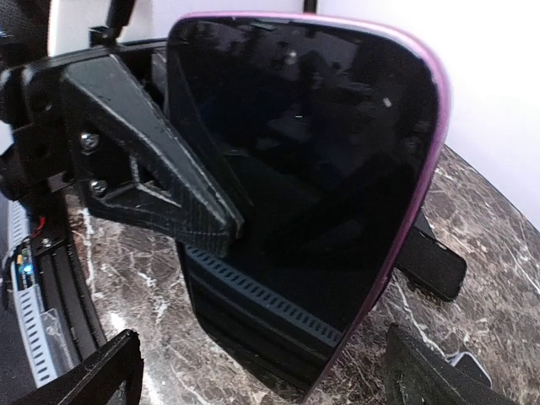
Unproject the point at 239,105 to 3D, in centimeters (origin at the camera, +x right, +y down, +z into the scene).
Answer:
(-0.6, -2.4, 6.8)

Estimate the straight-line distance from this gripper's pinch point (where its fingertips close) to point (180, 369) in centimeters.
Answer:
24.9

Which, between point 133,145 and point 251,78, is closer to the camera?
point 251,78

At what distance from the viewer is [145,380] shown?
0.883 ft

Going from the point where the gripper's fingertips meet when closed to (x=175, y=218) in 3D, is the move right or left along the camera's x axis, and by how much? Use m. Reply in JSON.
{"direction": "left", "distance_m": 0.028}

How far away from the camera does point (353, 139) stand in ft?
0.180

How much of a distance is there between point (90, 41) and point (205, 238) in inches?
3.91

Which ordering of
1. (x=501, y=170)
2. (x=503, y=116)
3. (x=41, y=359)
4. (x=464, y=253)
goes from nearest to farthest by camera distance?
(x=41, y=359), (x=464, y=253), (x=503, y=116), (x=501, y=170)

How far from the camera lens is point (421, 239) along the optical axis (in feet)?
1.223

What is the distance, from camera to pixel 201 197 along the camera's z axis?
0.253ft

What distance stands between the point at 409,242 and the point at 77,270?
47.4cm

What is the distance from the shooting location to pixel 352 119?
2.10 inches

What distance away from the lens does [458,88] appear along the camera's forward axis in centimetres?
47.1

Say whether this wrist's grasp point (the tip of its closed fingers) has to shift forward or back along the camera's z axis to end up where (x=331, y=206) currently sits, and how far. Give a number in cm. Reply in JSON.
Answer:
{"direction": "back", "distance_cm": 2.8}

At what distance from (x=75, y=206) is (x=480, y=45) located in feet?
2.595

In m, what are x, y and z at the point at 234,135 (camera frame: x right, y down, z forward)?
(-0.007, -0.017, 0.072)

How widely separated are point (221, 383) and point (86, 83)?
12.12 inches

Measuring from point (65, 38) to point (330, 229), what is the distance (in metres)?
0.123

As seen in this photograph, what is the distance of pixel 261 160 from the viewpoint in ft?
0.233

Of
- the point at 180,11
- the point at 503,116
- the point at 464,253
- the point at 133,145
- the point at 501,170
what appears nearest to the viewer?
the point at 133,145

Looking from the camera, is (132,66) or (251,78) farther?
(132,66)

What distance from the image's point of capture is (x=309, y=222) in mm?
71

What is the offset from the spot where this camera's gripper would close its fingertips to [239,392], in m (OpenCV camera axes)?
(-0.026, 0.154, 0.175)

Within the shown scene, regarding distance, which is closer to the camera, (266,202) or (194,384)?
(266,202)

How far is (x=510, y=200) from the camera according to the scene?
46.0 centimetres

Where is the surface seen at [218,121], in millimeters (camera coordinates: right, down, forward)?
(-12, -22, 74)

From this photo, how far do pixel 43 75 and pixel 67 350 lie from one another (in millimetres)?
347
